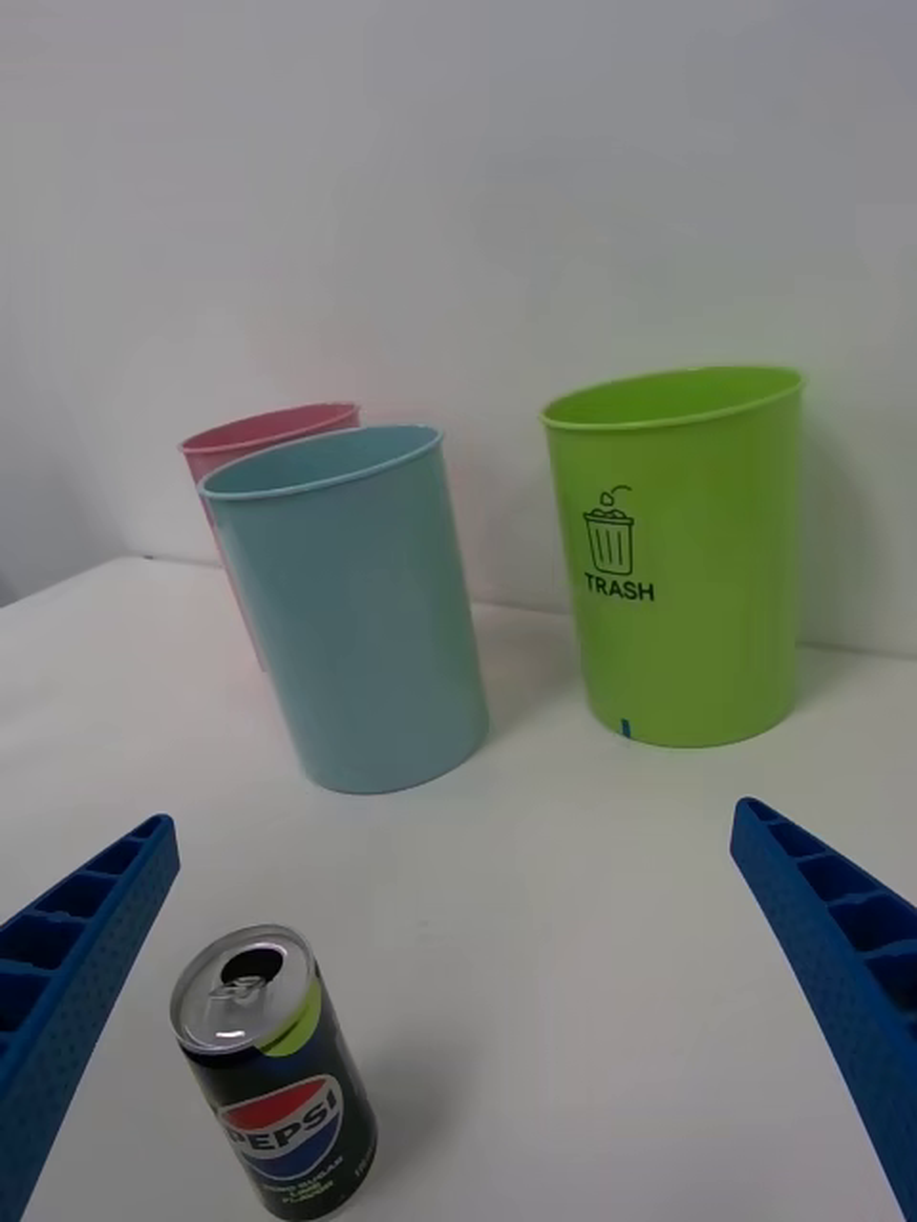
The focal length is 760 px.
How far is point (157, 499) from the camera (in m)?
1.07
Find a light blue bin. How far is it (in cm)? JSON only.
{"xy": [352, 579], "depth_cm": 45.2}
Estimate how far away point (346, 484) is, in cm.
42.4
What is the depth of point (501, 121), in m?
0.55
